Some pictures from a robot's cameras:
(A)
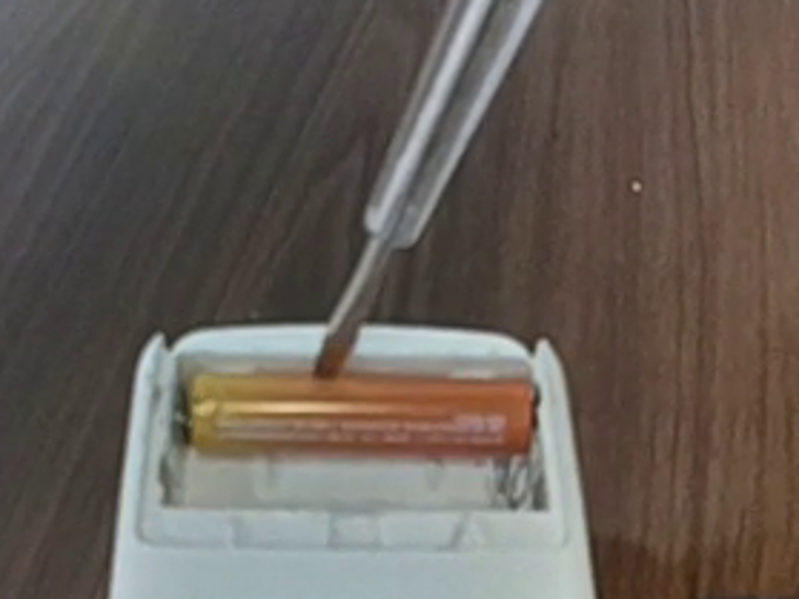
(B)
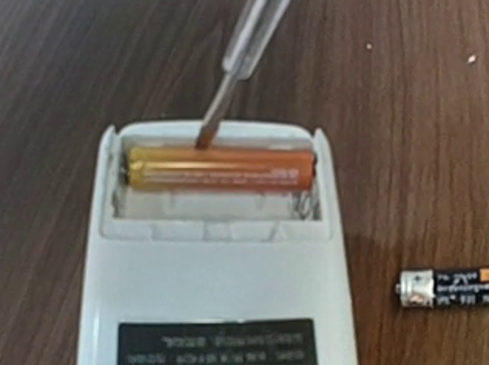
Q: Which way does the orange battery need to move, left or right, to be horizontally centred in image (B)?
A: right
